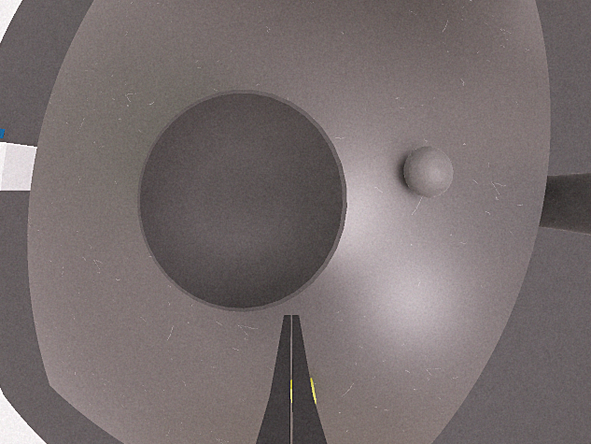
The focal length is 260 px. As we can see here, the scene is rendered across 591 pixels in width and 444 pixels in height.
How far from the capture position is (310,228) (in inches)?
7.65

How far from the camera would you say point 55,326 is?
26.2 cm

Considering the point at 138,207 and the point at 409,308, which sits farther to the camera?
the point at 409,308

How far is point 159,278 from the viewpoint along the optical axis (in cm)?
22.9

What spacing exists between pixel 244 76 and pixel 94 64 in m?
0.22

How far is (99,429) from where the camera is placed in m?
1.26

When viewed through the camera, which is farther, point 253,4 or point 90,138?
point 90,138

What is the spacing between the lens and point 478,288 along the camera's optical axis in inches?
7.79

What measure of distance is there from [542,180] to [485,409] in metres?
1.56

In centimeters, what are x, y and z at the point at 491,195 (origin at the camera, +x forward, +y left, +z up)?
(19.0, -17.8, 2.4)

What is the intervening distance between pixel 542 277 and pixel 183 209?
147.4 centimetres

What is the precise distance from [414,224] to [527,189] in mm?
137

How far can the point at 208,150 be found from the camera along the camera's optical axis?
0.668 feet

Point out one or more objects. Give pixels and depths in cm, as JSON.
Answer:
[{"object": "bowl", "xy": [242, 200], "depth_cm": 21.0}, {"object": "ball", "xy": [428, 171], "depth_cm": 16.1}]

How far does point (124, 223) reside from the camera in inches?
9.00

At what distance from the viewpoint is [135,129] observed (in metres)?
0.22

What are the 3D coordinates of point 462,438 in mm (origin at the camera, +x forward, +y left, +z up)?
(947, -1002, -1297)
